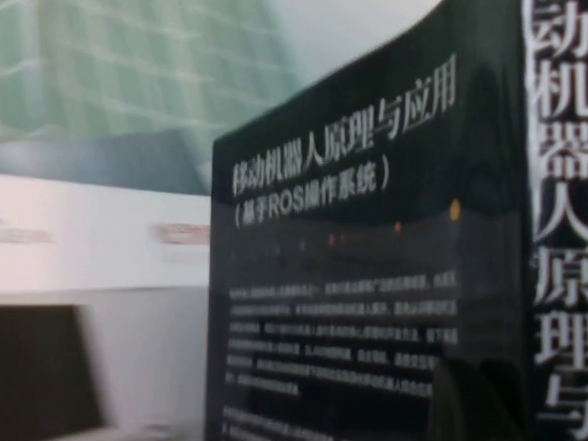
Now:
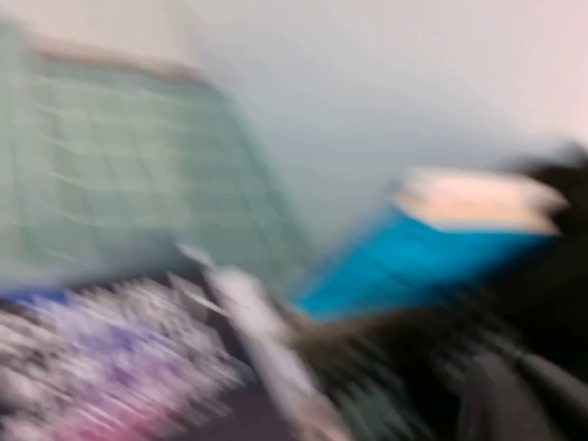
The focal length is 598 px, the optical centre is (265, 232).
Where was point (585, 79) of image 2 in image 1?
out of view
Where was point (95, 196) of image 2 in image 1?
[87, 80]
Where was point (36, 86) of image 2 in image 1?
out of view
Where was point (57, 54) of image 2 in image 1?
out of view
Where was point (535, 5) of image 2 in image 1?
out of view
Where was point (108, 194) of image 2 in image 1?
[103, 82]
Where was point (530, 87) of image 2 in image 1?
out of view
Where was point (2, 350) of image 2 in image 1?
out of view
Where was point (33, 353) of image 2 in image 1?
out of view
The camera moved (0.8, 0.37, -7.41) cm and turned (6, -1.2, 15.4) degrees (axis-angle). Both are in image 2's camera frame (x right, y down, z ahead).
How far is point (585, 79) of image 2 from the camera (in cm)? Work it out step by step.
Match in image 1: out of view, so can't triangulate
Depth by eye ≈ 51.2 cm
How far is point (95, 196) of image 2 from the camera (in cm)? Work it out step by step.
Match in image 1: (87, 80)
Lens distortion: small
Corrected for the turn = (87, 80) rotated by (-6, 1.2, -15.4) degrees = (78, 195)
Shift in x = 78 - 95 = -17 px
Pixels from centre = 78 - 265 = -187 px
Depth = (focal length × move right - pixels from centre × move ahead) / shift = (598 × 0.8 - (-187) × (-7.41)) / (-17) = (478.4 - 1385.67) / (-17) = -907.27 / (-17) = 53.4 cm
